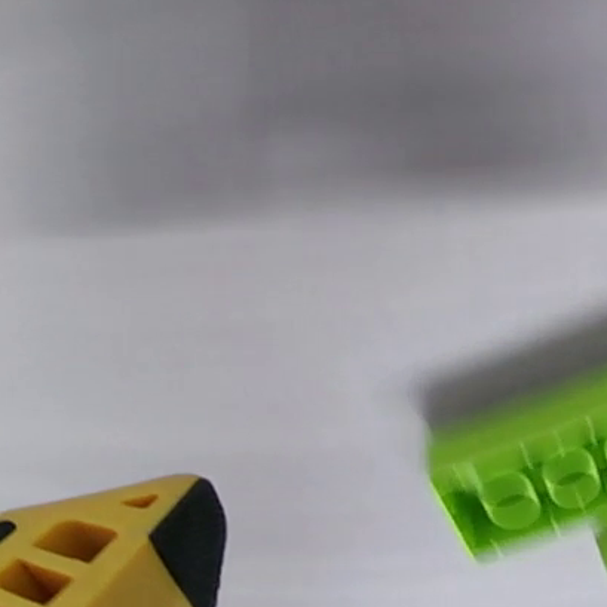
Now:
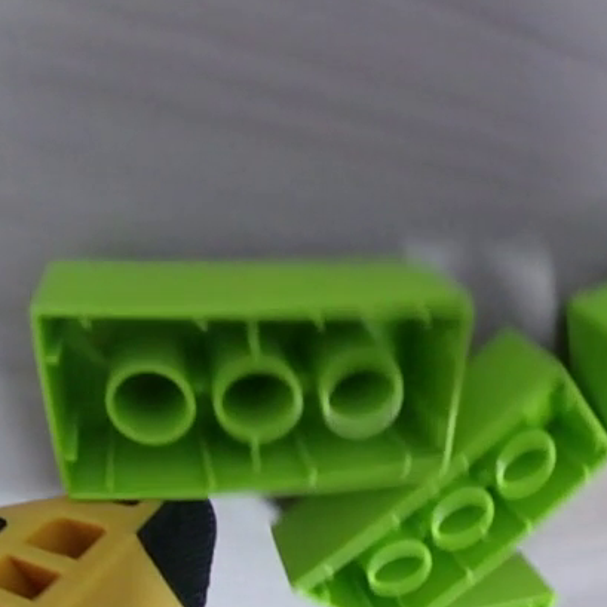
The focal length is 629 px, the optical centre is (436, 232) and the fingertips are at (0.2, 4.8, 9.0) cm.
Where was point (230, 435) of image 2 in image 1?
[565, 508]
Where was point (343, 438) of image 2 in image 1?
out of view
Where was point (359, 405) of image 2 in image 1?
out of view
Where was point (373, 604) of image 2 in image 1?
out of view
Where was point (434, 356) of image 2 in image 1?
out of view
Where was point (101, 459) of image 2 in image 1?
[491, 546]
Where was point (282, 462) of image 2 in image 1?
[599, 507]
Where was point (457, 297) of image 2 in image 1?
out of view
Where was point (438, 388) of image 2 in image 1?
out of view
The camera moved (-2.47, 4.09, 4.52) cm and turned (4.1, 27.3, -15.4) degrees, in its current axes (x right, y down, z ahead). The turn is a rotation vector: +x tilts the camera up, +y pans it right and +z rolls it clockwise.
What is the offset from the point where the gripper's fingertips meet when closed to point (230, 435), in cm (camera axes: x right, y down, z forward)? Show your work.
Same point in image 1: (565, 508)
Lens distortion: too large to triangulate
Depth ≈ 8.8 cm
Right of the camera ≈ -3.1 cm
Down from the camera ≈ 3.1 cm
Offset = (right, down, depth) − fingertips = (-3.1, 3.1, 8.8) − (0.2, 4.8, 9.0) = (-3.3, -1.7, -0.2) cm
Is that point where the fingertips would close? maybe
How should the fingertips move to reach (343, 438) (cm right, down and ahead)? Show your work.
Same point in image 1: out of view, so can't triangulate
Depth ≈ 9.5 cm
Right of the camera ≈ -1.5 cm
Down from the camera ≈ 3.3 cm
Offset = (right, down, depth) − fingertips = (-1.5, 3.3, 9.5) − (0.2, 4.8, 9.0) = (-1.7, -1.5, 0.5) cm
Is that point where the fingertips would close? maybe
